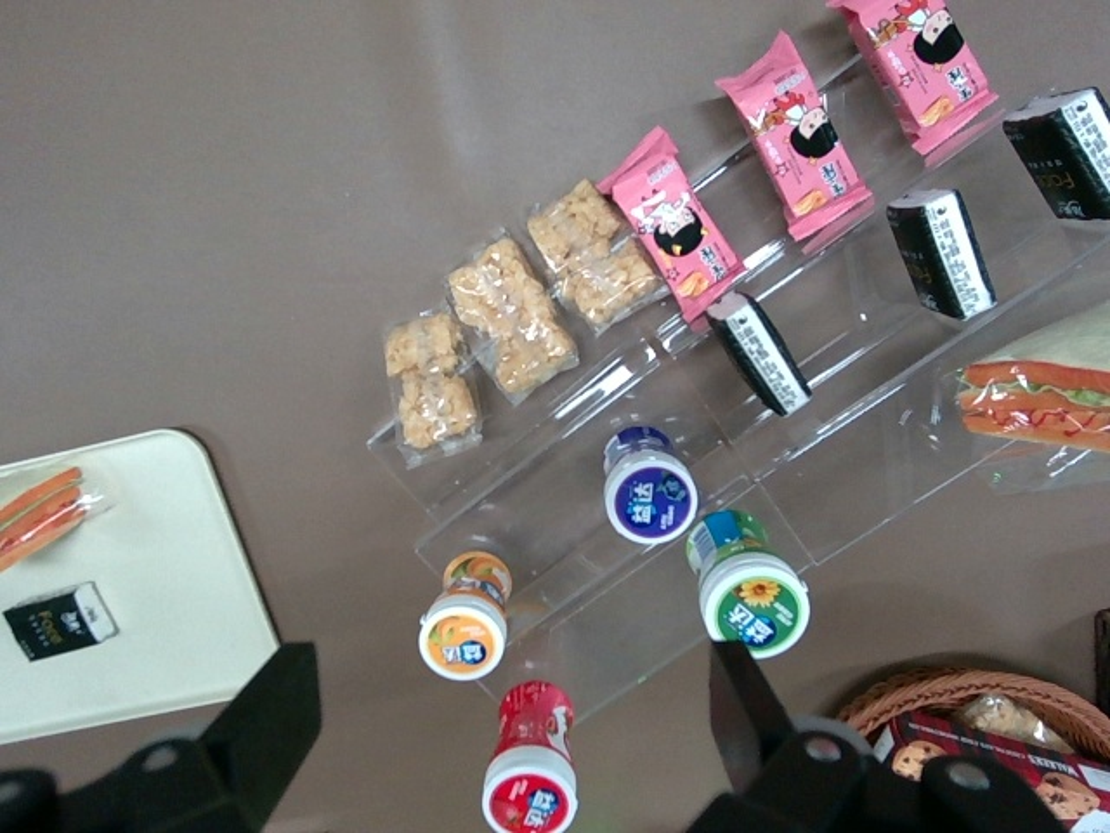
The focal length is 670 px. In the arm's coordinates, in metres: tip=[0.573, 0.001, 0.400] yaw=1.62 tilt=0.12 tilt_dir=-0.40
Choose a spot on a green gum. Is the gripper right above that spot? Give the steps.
Green gum: at (751, 599)
Where the gripper would land: (578, 365)
Offset right in the picture ~ 0.095 m
Offset up in the picture ~ -0.087 m
Picture right, in the arm's axes = (cos(yaw), sin(yaw)) = (cos(1.62), sin(1.62)) = (-0.049, 0.999)
Picture up, in the arm's axes = (-sin(yaw), cos(yaw)) = (-0.999, -0.049)
Move = offset right * picture right + offset up * picture up = 0.095 * (-0.049, 0.999) + (-0.087) * (-0.999, -0.049) = (0.082, 0.099) m
New position = tip + move = (0.573, 0.001) + (0.082, 0.099) = (0.655, 0.100) m
Distance to move = sqrt(0.082**2 + 0.099**2) = 0.129 m
Lined up (within 0.02 m)? 0.129 >= 0.02, so no
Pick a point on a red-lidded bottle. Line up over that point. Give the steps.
Red-lidded bottle: at (531, 764)
Where the gripper would land: (578, 365)
Offset right in the picture ~ -0.022 m
Offset up in the picture ~ -0.191 m
Picture right, in the arm's axes = (cos(yaw), sin(yaw)) = (cos(1.62), sin(1.62)) = (-0.049, 0.999)
Picture up, in the arm's axes = (-sin(yaw), cos(yaw)) = (-0.999, -0.049)
Move = offset right * picture right + offset up * picture up = -0.022 * (-0.049, 0.999) + (-0.191) * (-0.999, -0.049) = (0.192, -0.013) m
New position = tip + move = (0.573, 0.001) + (0.192, -0.013) = (0.765, -0.012) m
Distance to move = sqrt(0.192**2 + (-0.013)**2) = 0.192 m
Lined up before moving (within 0.02 m)? 0.192 >= 0.02, so no
